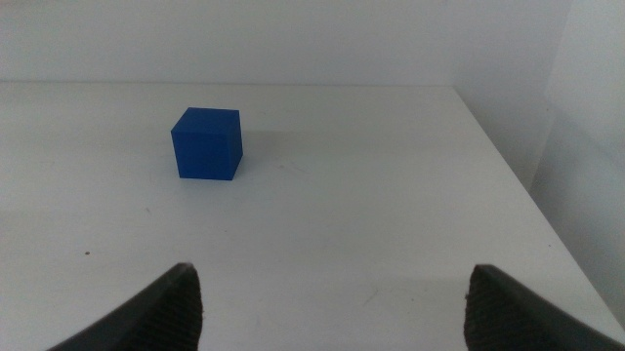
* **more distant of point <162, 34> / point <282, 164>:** point <162, 34>
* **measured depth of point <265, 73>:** 63.3 centimeters
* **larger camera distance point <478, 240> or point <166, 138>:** point <166, 138>
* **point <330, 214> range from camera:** 39.1 centimeters
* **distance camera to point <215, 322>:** 29.3 centimeters
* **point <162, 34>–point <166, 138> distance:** 18.8 centimeters
